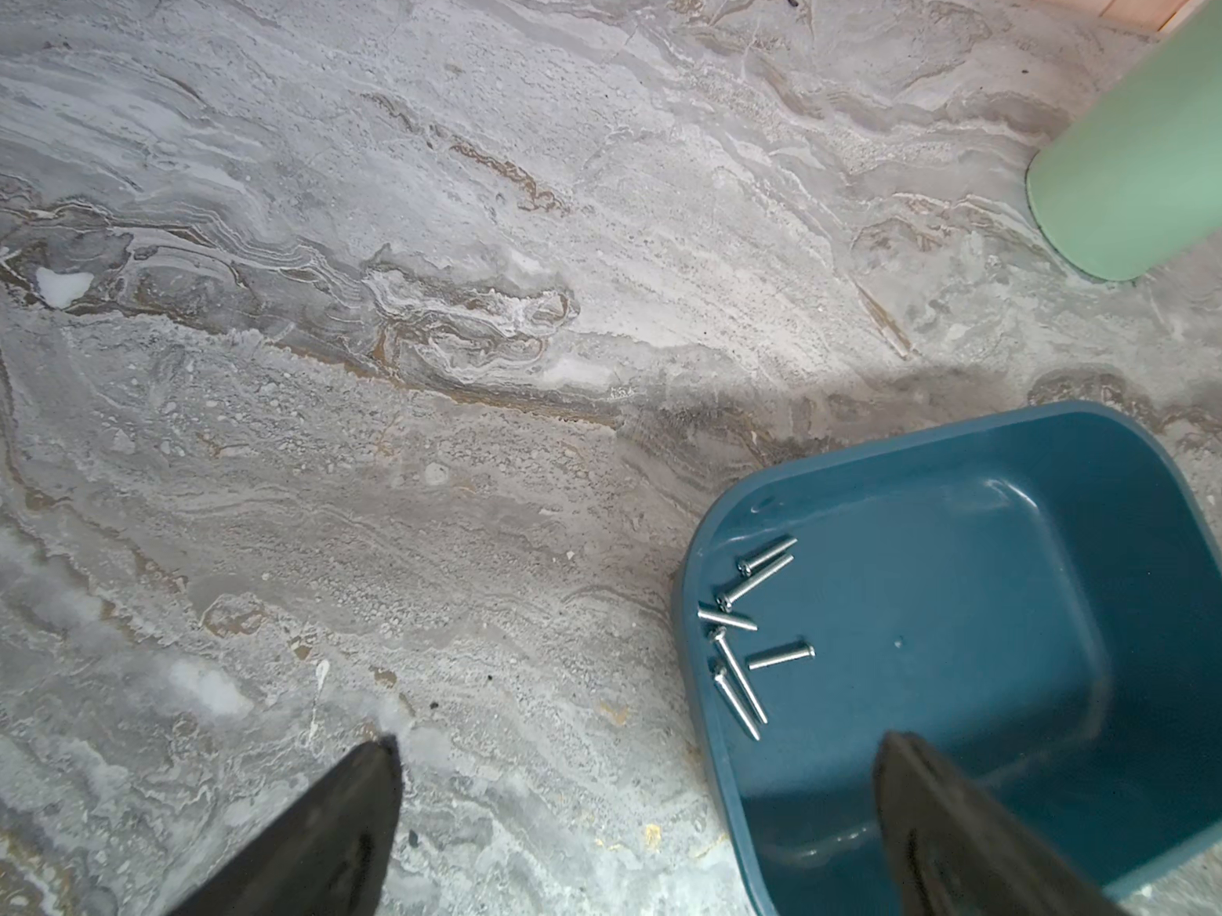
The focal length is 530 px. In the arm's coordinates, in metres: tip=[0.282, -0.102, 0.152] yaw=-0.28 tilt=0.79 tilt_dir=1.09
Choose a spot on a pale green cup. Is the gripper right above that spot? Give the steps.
Pale green cup: pixel (1201, 138)
Going straight down, the gripper lands at: (576, 683)
Offset right in the picture ≈ 0.307 m
Offset up in the picture ≈ 0.245 m
Picture right, in the arm's axes = (cos(yaw), sin(yaw)) = (cos(-0.28), sin(-0.28)) = (0.961, -0.276)
Picture up, in the arm's axes = (-sin(yaw), cos(yaw)) = (0.276, 0.961)
Move = offset right × picture right + offset up × picture up = 0.307 × (0.961, -0.276) + 0.245 × (0.276, 0.961) = (0.363, 0.151) m
Target = tip + move = (0.282, -0.102) + (0.363, 0.151) = (0.645, 0.049) m
Distance to move = √(0.363² + 0.151²) = 0.393 m
Lined up (within 0.02 m)? 0.393 ≥ 0.02, so no
